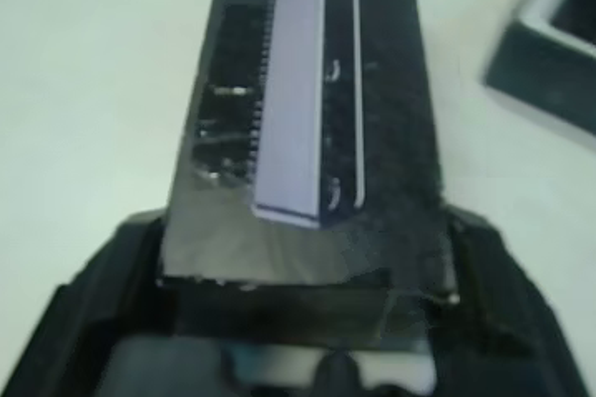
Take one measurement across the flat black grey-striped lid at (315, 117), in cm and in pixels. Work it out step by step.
True span: about 5.2 cm
Opposite edges: (189, 110), (434, 125)
Span in pixels = sqrt((434 - 189)^2 + (125 - 110)^2) = 245 px
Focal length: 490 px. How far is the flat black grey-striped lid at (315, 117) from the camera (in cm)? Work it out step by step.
Depth = focal length * true span / span in pixels = 490 * 5.2 / 245 = 10.4 cm
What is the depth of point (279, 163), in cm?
9.8
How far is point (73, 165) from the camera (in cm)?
13.6
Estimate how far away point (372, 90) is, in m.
0.11
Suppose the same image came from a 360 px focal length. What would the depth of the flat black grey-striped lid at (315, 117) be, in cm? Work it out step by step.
Depth = focal length * true span / span in pixels = 360 * 5.2 / 245 = 7.6 cm
